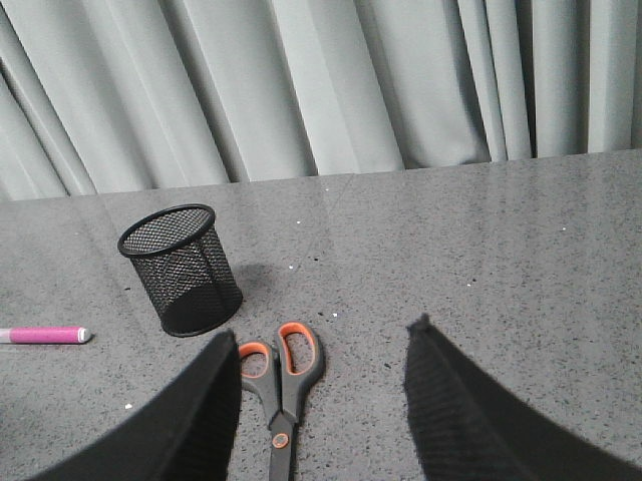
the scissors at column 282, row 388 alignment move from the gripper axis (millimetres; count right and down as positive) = -29, 167
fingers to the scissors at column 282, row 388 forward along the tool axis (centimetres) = 20.3
